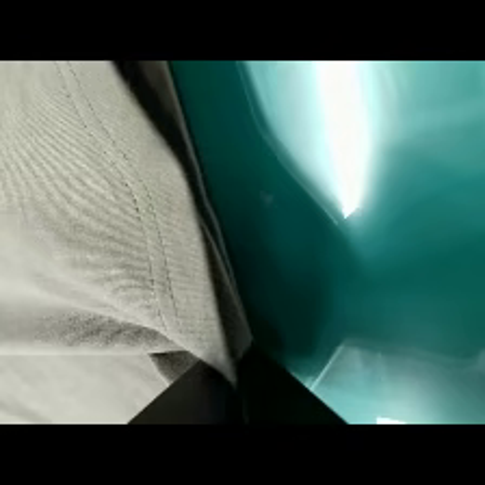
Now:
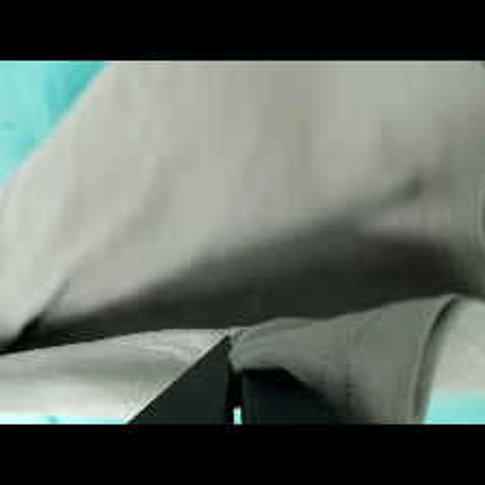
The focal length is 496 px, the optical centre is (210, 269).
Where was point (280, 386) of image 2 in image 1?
on the gripper
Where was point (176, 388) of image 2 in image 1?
on the gripper
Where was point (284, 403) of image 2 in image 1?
on the gripper
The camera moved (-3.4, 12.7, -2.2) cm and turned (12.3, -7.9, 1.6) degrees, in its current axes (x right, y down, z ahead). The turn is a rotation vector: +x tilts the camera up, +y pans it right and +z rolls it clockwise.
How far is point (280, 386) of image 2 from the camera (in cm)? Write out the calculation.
Same point in image 1: it moves with the camera, so can't triangulate
Depth by eye ≈ 14.5 cm
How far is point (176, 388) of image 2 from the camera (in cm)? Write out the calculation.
Same point in image 1: it moves with the camera, so can't triangulate
Depth by eye ≈ 14.6 cm
